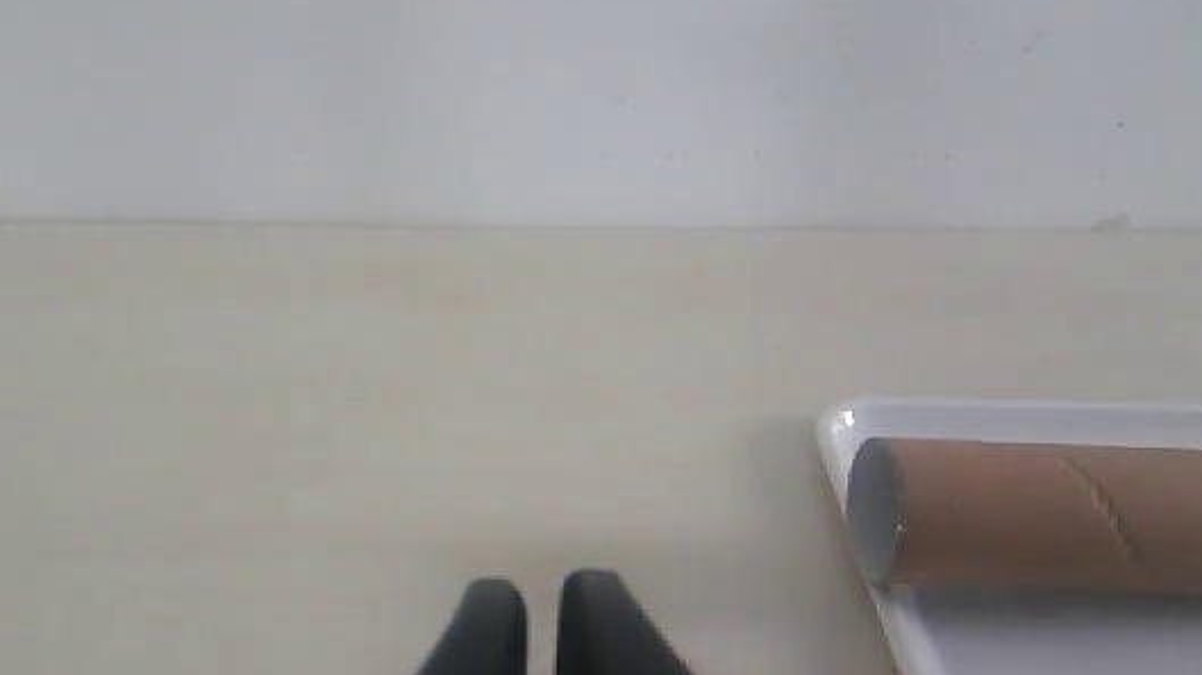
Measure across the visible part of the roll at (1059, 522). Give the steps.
True span ≈ 4.8 cm
Endpoints: (1057, 588), (1062, 447)
Span in pixels = √((1062 − 1057)² + (588 − 447)²) = 141 px
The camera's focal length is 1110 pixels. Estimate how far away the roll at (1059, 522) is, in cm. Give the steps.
Depth = focal length × true span / span in pixels = 1110 × 4.8 / 141 = 37.8 cm
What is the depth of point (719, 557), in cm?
42.1
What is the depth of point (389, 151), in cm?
65.4
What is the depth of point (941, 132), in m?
0.654
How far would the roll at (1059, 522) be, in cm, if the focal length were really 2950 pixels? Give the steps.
Depth = focal length × true span / span in pixels = 2950 × 4.8 / 141 = 100.4 cm
